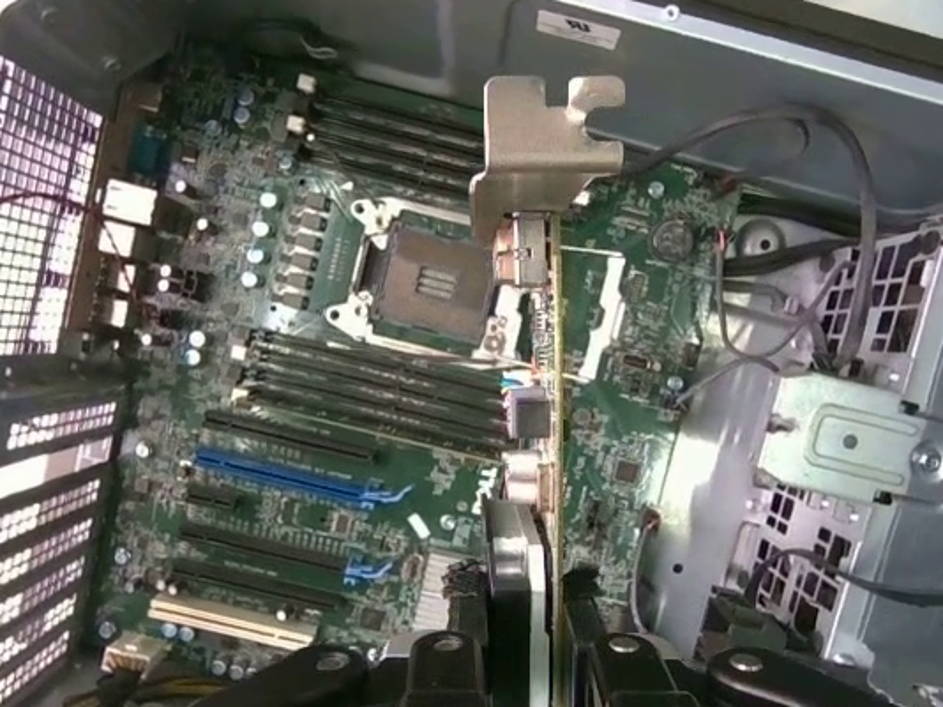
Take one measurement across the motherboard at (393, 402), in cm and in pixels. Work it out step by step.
Real size ~ 29.7 cm
Endpoints: (111, 340), (668, 463)
Apparent size = sqrt((668 - 111)**2 + (463 - 340)**2) = 570 px
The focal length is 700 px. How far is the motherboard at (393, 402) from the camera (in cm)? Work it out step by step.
Depth = focal length * real size / apparent size = 700 * 29.7 / 570 = 36.5 cm
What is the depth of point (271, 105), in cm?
35.2
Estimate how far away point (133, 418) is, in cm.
36.4
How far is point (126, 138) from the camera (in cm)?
33.4
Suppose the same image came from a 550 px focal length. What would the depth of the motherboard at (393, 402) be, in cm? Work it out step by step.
Depth = focal length * real size / apparent size = 550 * 29.7 / 570 = 28.7 cm
